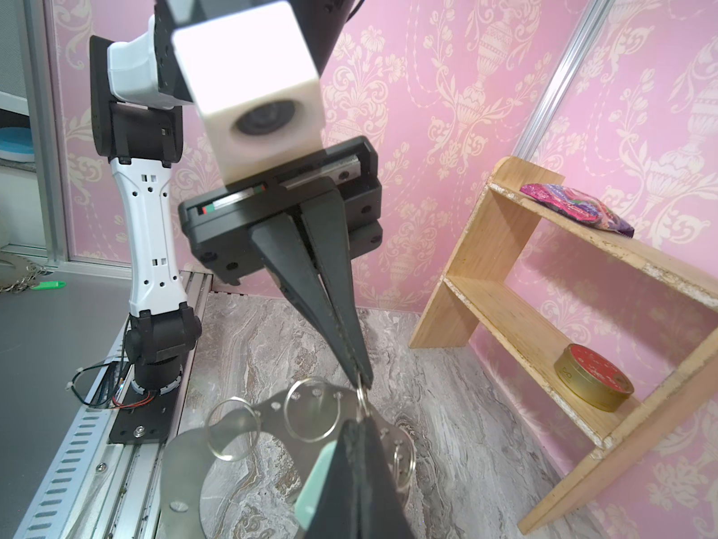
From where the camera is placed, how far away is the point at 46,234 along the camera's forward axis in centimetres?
60.7

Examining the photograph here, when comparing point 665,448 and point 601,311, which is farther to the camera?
point 601,311

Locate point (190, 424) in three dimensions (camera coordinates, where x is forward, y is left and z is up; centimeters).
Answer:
(46.8, 25.9, -22.2)

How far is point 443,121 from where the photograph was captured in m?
0.742

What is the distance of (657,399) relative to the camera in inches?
14.39

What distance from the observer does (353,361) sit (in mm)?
130

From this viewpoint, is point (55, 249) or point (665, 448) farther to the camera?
point (55, 249)

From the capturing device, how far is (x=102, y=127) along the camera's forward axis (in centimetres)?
34.5

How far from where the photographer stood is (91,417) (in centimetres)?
43.0

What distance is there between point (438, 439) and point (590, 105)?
2.522ft

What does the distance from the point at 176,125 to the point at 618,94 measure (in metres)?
0.853

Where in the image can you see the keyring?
(182, 472)

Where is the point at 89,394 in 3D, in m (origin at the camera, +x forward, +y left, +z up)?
(0.453, 0.403, -0.174)

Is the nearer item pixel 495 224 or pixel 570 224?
pixel 570 224

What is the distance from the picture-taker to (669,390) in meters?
0.358

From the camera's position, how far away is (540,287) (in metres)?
0.751

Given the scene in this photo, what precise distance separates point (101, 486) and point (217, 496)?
0.447ft

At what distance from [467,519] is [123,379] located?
0.587m
